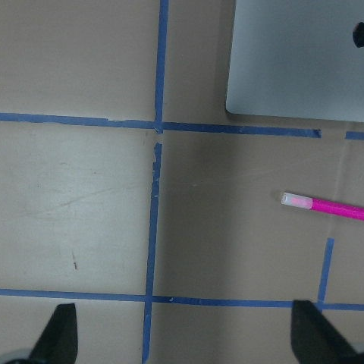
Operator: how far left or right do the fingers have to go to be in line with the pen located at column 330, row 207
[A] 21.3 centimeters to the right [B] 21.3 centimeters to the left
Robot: A
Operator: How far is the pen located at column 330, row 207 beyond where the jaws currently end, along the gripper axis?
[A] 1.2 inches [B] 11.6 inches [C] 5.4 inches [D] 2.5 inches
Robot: B
